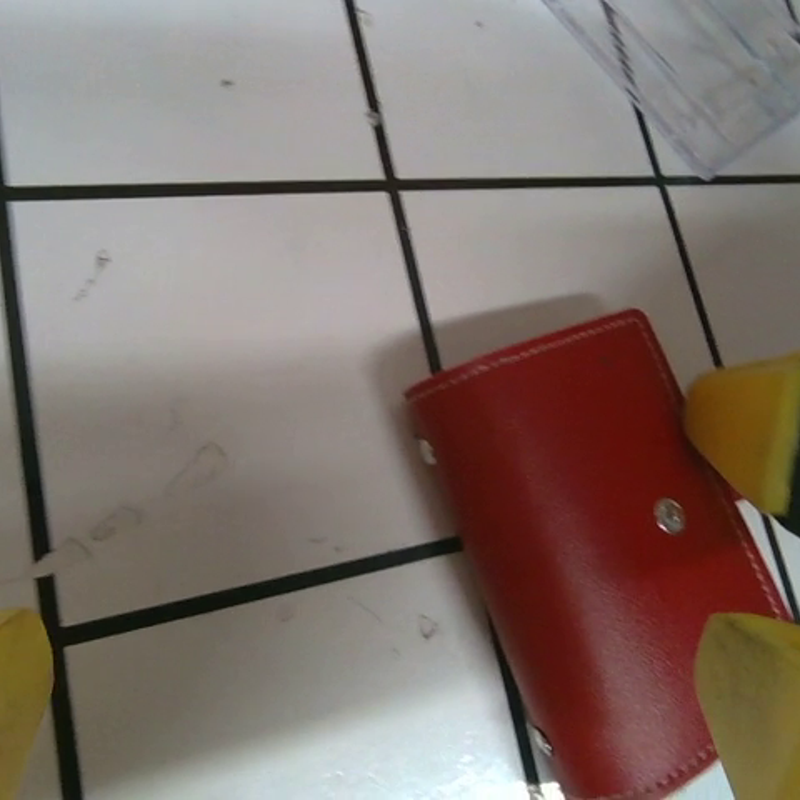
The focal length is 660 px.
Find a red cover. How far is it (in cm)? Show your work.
Position in the image: (554, 434)
Edge pixels: (489, 609), (737, 512)
Apparent size = √((737 − 489)² + (609 − 512)²) = 266 px
Real size ≈ 6.8 cm
Depth = focal length × real size / apparent size = 660 × 6.8 / 266 = 16.9 cm
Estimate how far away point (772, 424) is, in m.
0.14
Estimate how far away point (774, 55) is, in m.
0.26
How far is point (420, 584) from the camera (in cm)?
16.1
